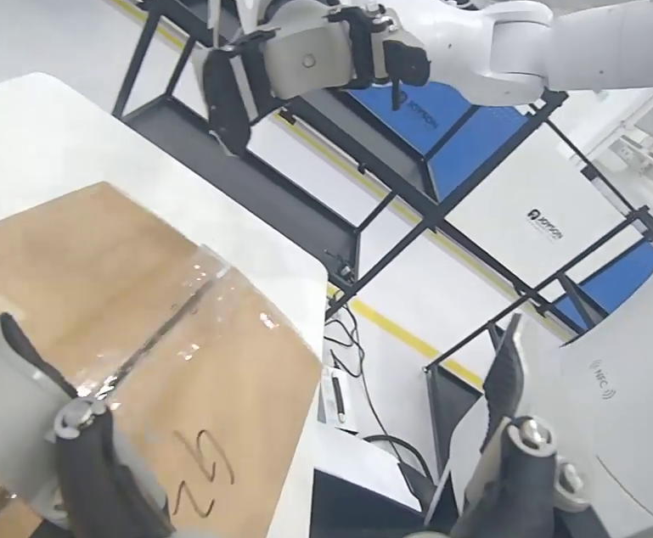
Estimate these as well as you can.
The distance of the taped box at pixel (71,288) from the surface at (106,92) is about 2.01m.
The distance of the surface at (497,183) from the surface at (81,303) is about 3.39m.
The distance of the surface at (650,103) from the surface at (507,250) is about 2.06m.
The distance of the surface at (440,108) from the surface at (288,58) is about 2.95m.
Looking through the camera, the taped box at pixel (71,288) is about 0.23m away.
